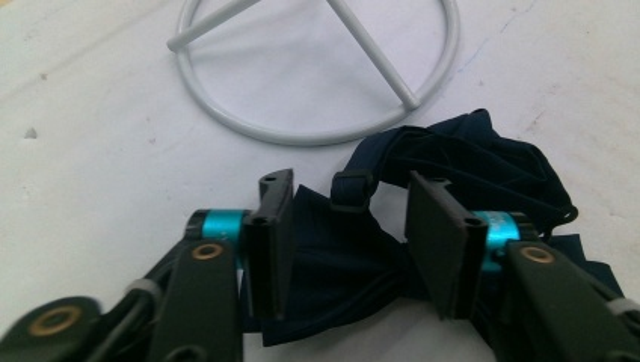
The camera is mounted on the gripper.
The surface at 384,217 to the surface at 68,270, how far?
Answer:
12.4 cm
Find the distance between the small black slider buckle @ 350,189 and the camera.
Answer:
9.6 cm
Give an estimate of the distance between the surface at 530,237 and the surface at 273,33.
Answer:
14.4 cm
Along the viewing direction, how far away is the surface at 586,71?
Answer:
14.4 cm
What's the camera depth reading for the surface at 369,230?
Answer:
9.6 cm
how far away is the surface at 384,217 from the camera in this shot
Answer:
12.6 cm
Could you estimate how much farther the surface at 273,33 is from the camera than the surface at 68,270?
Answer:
3.8 cm
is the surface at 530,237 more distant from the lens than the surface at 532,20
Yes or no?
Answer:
no
